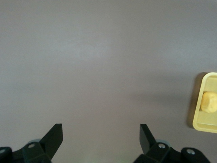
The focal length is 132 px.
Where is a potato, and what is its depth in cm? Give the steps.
Pixel: (209, 102)
Endpoints: (208, 91), (208, 112)
Apparent size = 112 - 91 = 21 px
Actual size: about 8.9 cm
Distance from the camera = focal length * actual size / apparent size = 132 * 8.9 / 21 = 55.9 cm
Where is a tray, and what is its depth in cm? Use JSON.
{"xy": [198, 102], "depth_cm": 56.8}
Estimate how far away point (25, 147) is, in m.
0.101
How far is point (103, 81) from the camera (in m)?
0.627
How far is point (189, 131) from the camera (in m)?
0.612
